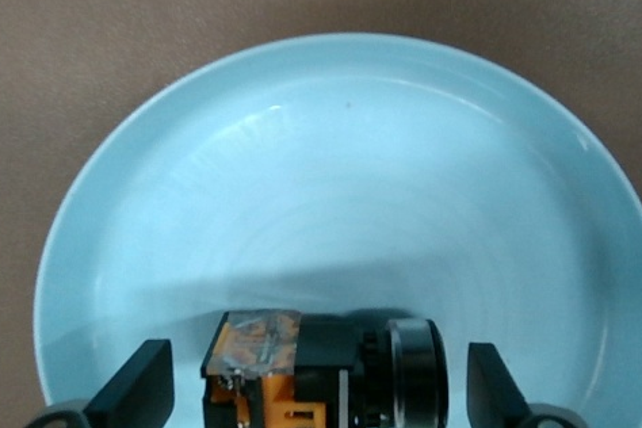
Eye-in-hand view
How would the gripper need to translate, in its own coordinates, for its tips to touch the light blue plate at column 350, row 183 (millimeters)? right by 10 millimeters; up by 60 millimeters; back by 2 millimeters
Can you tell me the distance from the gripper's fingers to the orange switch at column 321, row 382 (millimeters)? 27 millimeters
